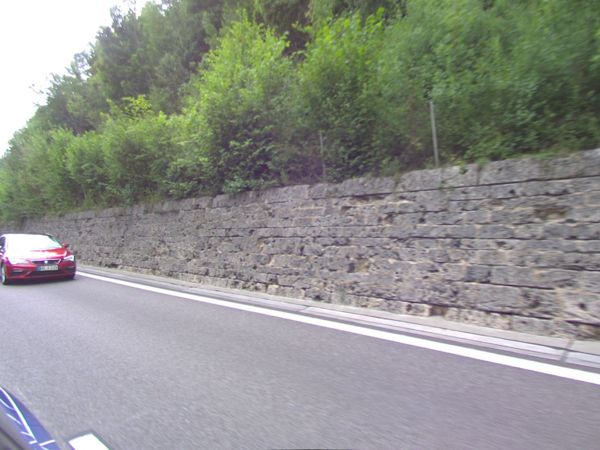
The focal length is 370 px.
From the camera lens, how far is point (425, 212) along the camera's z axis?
20.0 feet

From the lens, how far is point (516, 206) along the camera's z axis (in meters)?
5.18

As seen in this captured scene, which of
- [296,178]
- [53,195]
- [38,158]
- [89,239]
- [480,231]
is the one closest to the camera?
[480,231]

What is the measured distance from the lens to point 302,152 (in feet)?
29.7

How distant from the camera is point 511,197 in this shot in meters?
5.25

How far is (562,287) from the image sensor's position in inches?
180

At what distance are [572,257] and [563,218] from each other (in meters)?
0.54

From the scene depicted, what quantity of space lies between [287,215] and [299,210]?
1.02 feet

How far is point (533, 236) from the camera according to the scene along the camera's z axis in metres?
4.96

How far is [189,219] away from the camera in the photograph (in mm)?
11136

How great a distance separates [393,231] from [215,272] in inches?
197

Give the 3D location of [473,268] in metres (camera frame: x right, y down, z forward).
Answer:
(2.51, 0.61, 5.30)

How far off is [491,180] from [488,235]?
0.83 meters

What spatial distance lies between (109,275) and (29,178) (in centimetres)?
1793

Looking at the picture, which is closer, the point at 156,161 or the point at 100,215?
the point at 156,161

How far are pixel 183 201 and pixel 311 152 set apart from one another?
15.7 ft

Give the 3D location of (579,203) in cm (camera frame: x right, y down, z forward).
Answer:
(362, -27, 472)

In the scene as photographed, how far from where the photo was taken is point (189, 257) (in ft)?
34.9

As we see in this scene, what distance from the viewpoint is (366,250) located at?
6672 mm

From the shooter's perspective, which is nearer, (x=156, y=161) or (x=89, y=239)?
(x=156, y=161)

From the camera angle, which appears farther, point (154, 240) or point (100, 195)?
point (100, 195)

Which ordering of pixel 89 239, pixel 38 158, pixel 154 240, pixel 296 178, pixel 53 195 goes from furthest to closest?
pixel 53 195 > pixel 38 158 > pixel 89 239 > pixel 154 240 > pixel 296 178

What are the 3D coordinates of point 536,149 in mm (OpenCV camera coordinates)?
(3704, -1155, 5721)
